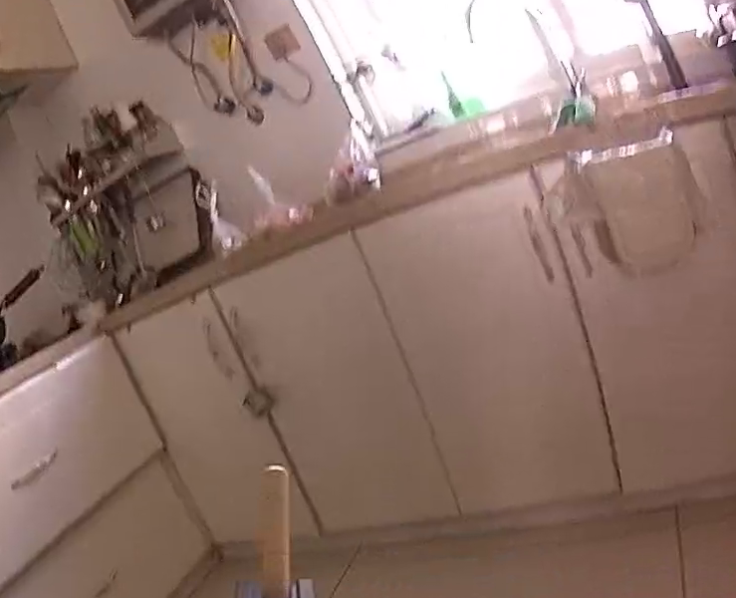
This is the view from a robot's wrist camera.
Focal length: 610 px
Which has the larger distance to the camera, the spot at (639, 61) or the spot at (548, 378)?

The spot at (639, 61).

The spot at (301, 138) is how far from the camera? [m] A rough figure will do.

1.7 meters.

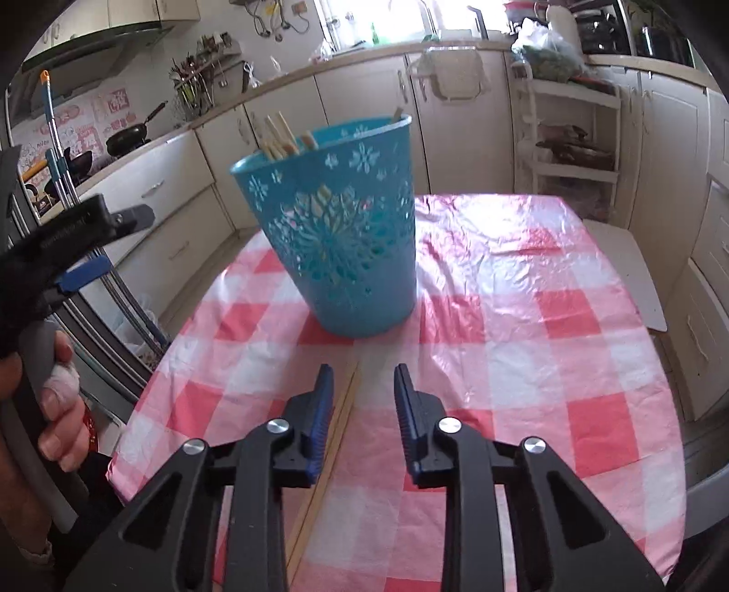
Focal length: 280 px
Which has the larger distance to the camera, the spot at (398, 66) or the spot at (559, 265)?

The spot at (398, 66).

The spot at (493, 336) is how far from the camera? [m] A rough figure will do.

0.2 meters.

